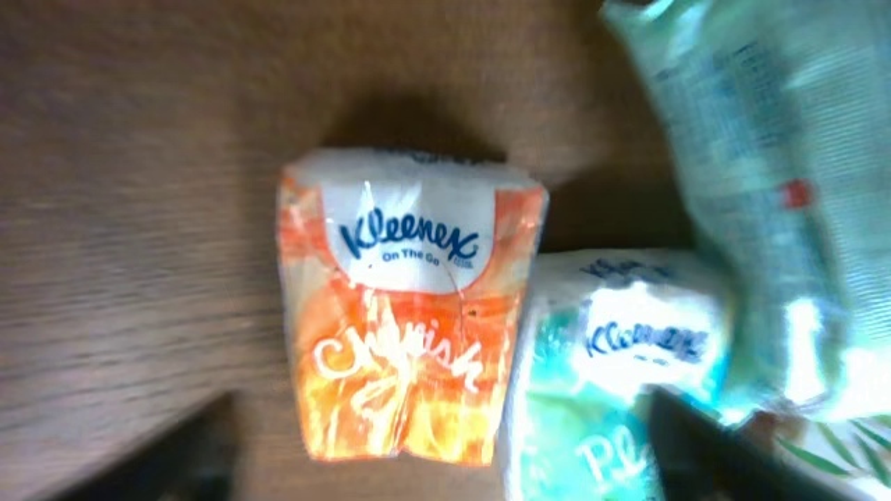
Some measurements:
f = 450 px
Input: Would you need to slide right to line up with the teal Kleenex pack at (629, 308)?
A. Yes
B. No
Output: A.
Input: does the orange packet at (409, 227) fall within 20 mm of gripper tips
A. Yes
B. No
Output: B.
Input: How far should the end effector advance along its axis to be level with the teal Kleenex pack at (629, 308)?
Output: 12 mm
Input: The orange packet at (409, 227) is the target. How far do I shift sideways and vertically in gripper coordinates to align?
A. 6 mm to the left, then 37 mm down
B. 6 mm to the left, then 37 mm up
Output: B.
